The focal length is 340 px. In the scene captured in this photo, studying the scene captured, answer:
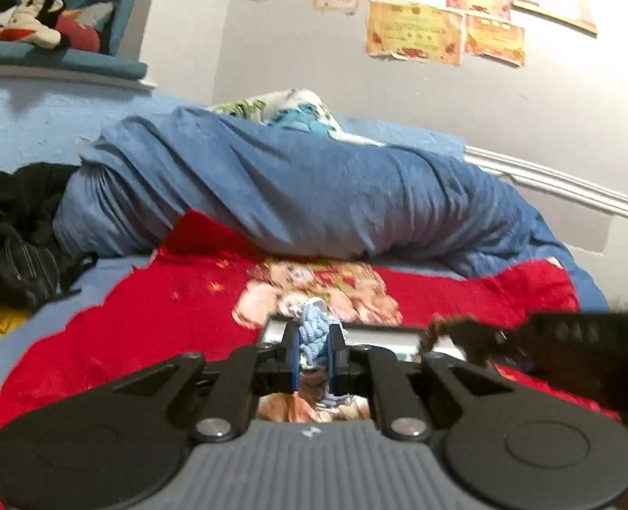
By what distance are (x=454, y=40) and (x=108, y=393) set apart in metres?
1.394

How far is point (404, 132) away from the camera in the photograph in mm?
1156

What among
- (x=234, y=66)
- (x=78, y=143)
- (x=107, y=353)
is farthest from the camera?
(x=234, y=66)

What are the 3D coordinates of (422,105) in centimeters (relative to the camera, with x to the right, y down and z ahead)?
(41.0, -56.2, 112.2)

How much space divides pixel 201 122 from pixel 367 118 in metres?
0.725

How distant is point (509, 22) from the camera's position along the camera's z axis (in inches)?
35.20

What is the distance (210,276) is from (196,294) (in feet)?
0.248

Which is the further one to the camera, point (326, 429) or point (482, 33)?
point (482, 33)

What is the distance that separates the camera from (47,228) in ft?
1.837

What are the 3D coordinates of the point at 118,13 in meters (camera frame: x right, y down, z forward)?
(-0.725, -0.892, 0.830)

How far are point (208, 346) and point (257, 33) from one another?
1.350 metres

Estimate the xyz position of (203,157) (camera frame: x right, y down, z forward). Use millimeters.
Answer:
(-229, -201, 644)

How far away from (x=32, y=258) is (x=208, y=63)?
117.3 cm

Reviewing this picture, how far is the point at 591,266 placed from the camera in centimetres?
102.7

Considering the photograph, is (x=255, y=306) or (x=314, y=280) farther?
(x=314, y=280)

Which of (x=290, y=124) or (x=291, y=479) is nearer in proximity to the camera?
(x=291, y=479)

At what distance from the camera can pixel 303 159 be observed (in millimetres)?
682

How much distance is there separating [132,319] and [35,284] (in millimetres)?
219

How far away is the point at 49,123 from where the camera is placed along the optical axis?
2.154 feet

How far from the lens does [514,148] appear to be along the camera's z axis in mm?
1053

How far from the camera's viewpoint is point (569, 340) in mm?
103

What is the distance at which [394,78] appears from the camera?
44.10 inches

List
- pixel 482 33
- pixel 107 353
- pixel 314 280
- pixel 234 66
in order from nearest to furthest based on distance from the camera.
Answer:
pixel 107 353
pixel 314 280
pixel 482 33
pixel 234 66
